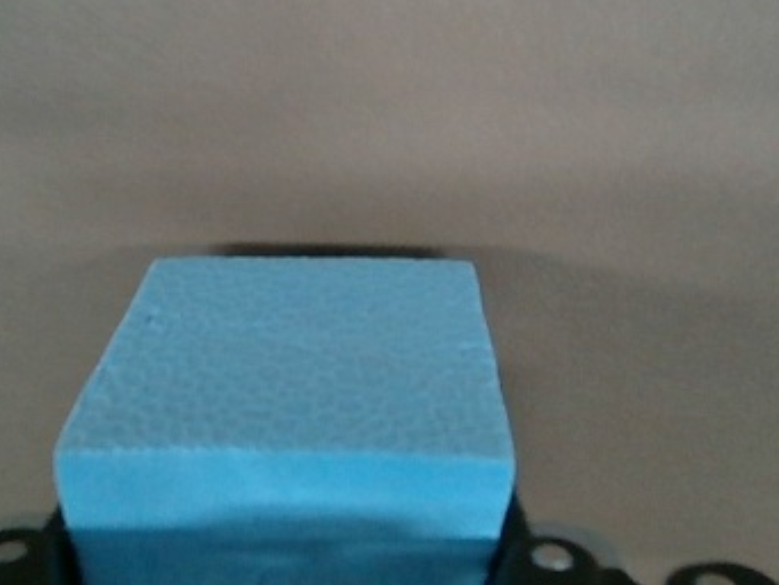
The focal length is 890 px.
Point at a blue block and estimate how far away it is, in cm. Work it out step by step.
Pixel: (288, 449)
Edges: (58, 485), (512, 485)
Span in pixels = 512 − 58 = 454 px
Physical span ≈ 6.0 cm
Distance from the camera = focal length × physical span / span in pixels = 890 × 6.0 / 454 = 11.8 cm
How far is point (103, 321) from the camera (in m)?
0.176
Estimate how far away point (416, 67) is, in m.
0.152
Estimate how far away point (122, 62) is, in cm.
15.8
